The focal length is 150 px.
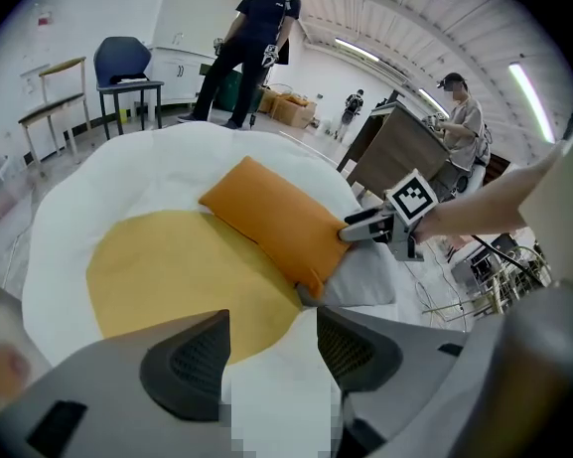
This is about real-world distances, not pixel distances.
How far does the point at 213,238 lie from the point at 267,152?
1.069ft

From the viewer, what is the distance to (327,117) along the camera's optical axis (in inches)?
158.37

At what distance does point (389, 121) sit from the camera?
669 millimetres

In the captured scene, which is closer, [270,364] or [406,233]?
[270,364]

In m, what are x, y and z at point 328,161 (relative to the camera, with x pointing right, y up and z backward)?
(0.541, 0.867, -1.830)

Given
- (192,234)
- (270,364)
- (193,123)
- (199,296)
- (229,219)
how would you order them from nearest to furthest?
(270,364), (199,296), (192,234), (229,219), (193,123)

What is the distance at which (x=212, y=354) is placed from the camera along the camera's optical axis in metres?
0.059

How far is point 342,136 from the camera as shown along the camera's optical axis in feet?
13.827

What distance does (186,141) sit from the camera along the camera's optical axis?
1.154 feet

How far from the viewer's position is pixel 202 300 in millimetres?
216

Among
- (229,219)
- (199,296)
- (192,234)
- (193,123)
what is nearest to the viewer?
(199,296)

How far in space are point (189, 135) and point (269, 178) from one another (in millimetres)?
301

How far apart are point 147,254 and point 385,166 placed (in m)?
1.163

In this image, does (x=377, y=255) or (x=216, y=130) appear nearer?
(x=377, y=255)

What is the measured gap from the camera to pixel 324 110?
391.9 centimetres

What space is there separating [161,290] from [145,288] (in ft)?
0.094

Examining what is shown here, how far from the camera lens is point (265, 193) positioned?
319 mm

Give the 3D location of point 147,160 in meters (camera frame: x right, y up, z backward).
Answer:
(-0.351, 0.183, -0.275)

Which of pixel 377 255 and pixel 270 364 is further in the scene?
pixel 377 255

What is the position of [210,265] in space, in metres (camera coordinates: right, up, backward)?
(-0.149, -0.071, -0.265)

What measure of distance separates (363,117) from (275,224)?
5.230 meters

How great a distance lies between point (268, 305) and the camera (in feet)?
0.871

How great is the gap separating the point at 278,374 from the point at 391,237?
1.007ft
